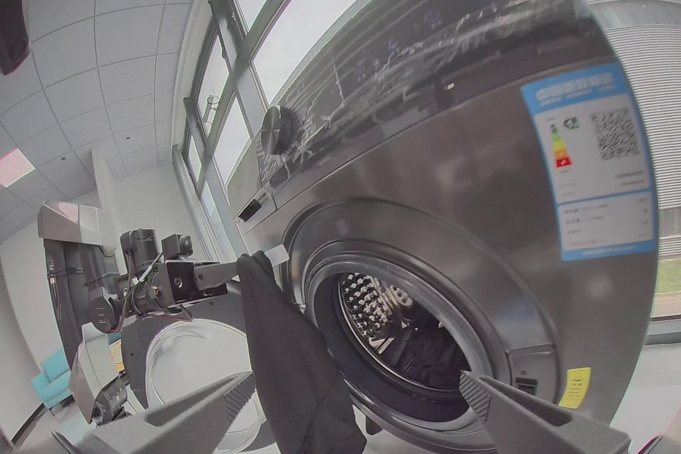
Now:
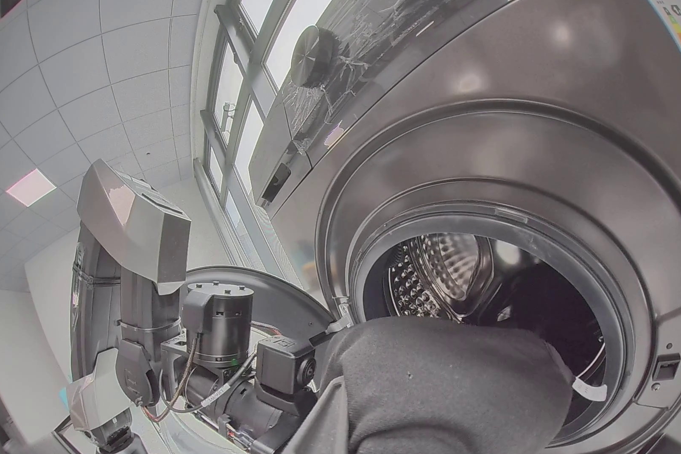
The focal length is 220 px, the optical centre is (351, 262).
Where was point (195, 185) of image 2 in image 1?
[172, 171]
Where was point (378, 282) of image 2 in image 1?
[328, 295]
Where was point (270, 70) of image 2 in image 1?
[256, 69]
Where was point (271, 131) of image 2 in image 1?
[247, 167]
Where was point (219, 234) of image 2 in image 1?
[193, 223]
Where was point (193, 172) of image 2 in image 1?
[171, 158]
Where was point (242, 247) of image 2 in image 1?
[215, 236]
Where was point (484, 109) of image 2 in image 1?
[383, 203]
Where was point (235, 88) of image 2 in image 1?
[220, 82]
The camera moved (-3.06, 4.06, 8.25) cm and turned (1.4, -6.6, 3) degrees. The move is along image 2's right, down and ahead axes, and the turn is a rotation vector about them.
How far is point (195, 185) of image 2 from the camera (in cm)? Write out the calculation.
Same point in image 1: (172, 171)
Lens distortion: too large to triangulate
Depth ≈ 329.8 cm
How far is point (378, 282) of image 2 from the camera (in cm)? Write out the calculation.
Same point in image 1: (328, 295)
Lens distortion: small
With the camera's turn undone = (328, 295) rotated by (-1.4, 6.6, -3) degrees = (355, 301)
Shift in x = 355 - 378 = -23 px
Pixels from centre = 355 - 351 = 4 px
Depth = (focal length · move right - pixels from centre · move ahead) / shift = (220 · (-3.06) - 4 · 8.25) / (-23) = (-673.2 - 33) / (-23) = -706.2 / (-23) = 30.7 cm
